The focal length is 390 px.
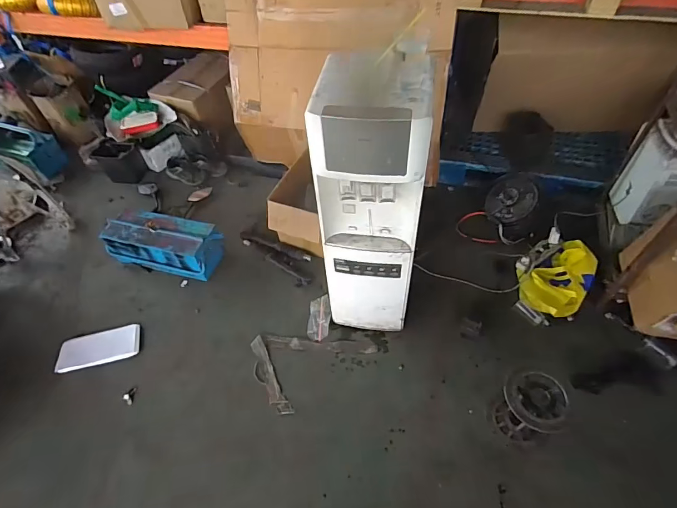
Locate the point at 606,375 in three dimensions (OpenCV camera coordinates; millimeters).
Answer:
(1146, 519, 1656)

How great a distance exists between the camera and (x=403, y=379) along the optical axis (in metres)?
1.542

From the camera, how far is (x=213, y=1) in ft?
6.425

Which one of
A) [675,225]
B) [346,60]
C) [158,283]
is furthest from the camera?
[158,283]

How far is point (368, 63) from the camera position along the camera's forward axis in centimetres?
95.5

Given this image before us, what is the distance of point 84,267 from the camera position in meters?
1.980

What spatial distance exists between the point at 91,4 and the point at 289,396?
2433 mm

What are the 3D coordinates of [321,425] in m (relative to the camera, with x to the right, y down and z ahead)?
(-0.063, 0.639, 1.445)

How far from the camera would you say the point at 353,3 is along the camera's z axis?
1809mm

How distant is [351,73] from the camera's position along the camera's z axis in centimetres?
97.8

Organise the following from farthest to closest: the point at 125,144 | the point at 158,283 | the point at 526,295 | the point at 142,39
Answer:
the point at 125,144 > the point at 142,39 > the point at 158,283 > the point at 526,295

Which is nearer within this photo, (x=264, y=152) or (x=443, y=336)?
(x=443, y=336)

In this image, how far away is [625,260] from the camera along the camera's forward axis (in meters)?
1.655

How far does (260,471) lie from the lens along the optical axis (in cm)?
137.5

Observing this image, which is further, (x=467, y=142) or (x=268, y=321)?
(x=467, y=142)

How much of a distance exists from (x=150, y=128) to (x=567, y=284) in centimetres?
248.0

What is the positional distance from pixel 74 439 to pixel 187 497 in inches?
20.65

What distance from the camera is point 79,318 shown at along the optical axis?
1904 millimetres

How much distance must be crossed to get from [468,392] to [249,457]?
2.802 feet

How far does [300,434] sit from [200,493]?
38.0 centimetres

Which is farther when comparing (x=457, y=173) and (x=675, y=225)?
(x=457, y=173)

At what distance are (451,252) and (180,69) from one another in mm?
2071

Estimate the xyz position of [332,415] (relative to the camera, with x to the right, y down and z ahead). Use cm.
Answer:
(-2.4, 60.9, 146.3)
